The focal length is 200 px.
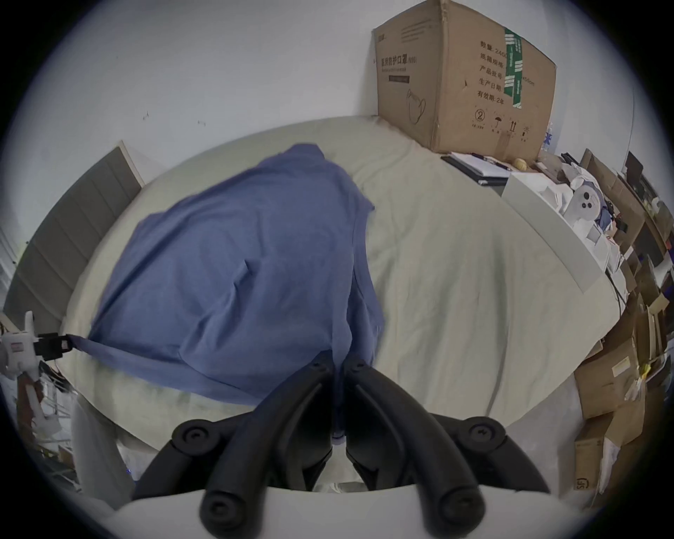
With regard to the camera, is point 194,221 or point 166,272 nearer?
point 166,272

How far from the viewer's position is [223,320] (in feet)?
0.64

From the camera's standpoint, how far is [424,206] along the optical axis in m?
0.31

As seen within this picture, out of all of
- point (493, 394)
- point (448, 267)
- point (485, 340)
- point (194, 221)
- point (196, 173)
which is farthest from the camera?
point (196, 173)

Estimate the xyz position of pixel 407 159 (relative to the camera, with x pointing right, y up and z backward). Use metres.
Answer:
(0.178, 0.278, -0.434)

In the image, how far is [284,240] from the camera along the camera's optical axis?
10.84 inches

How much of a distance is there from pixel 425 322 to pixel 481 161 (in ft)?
1.77

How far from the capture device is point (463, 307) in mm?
202

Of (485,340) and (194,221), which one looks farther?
(194,221)

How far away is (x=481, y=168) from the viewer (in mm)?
378

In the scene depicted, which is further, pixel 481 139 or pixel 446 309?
pixel 481 139

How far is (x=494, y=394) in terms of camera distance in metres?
0.14

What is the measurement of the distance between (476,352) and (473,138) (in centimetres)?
61.3

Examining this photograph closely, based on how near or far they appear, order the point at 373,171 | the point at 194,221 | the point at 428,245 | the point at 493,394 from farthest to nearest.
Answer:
the point at 373,171
the point at 194,221
the point at 428,245
the point at 493,394

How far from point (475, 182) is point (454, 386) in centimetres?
43.3

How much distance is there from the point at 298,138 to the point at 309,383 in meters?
0.77

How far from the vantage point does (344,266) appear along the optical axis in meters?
0.24

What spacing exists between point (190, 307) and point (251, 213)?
185 millimetres

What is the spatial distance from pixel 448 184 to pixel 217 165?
2.421 feet

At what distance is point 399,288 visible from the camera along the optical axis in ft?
0.74

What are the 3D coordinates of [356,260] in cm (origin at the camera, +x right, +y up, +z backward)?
(2.4, 1.1, -24.2)

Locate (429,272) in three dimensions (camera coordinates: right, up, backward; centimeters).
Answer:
(11.7, -0.3, -23.6)

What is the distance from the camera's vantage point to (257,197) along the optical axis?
1.117 feet
